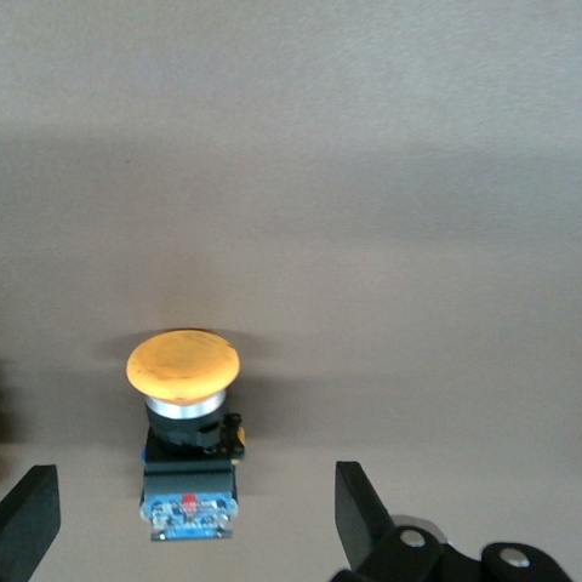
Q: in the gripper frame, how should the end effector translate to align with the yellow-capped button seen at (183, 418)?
left 0.5cm, up 2.1cm
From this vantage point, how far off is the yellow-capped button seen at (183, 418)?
15.9cm
